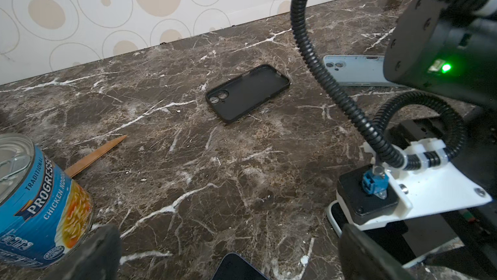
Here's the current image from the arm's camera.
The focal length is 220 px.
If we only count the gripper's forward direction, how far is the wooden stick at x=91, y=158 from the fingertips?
19.7 cm.
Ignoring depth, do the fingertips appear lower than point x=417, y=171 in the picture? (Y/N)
Y.
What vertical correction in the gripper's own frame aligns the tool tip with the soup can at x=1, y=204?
4.9 cm down.
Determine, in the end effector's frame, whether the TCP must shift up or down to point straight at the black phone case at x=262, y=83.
Down.
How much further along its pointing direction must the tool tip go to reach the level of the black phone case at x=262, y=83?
32.4 cm.
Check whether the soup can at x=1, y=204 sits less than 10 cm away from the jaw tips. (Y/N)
N.
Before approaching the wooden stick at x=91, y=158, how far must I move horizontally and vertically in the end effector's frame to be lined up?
19.6 cm left / 11.2 cm down.
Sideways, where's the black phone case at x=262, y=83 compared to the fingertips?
6.5 cm right.
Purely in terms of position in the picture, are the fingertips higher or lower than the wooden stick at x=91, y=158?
Lower.
